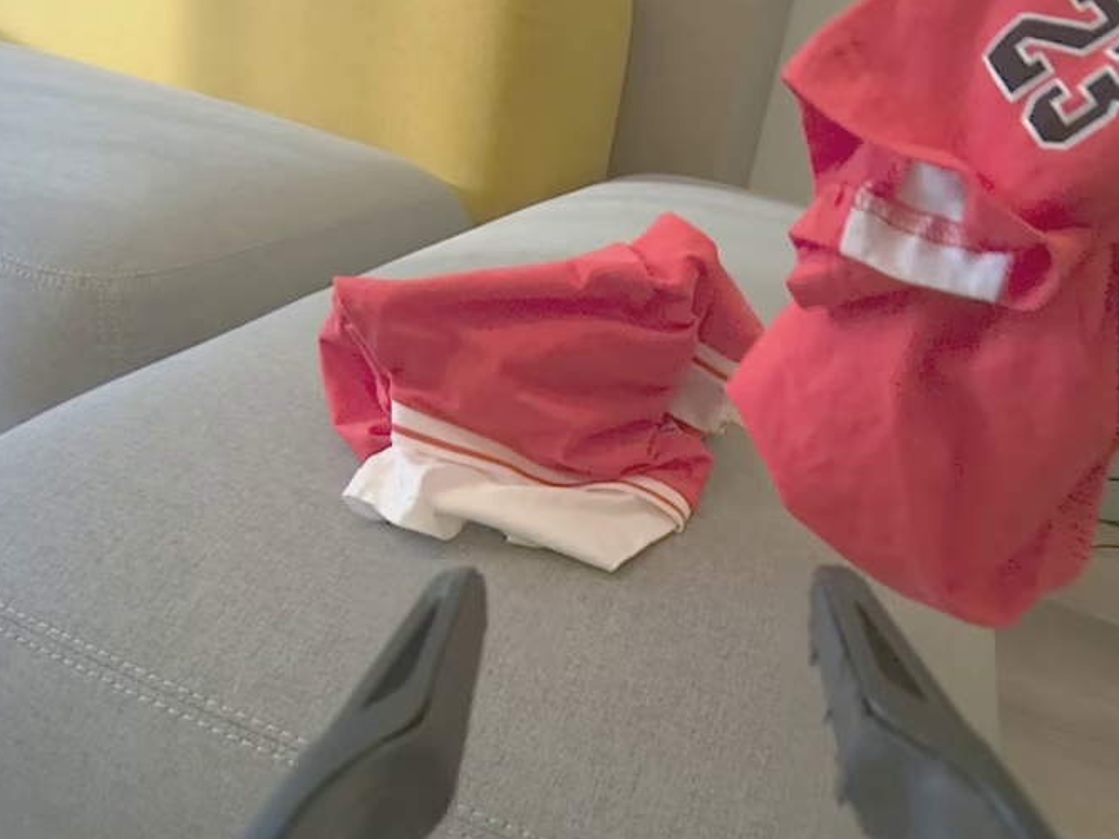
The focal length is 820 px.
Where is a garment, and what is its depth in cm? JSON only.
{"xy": [520, 379], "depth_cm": 37.0}
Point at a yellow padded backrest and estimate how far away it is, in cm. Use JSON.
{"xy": [416, 30], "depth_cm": 93.7}
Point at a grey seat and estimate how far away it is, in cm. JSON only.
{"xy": [126, 605], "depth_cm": 33.0}
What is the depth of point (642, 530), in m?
0.39
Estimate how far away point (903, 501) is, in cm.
23.1
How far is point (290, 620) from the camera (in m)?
0.33
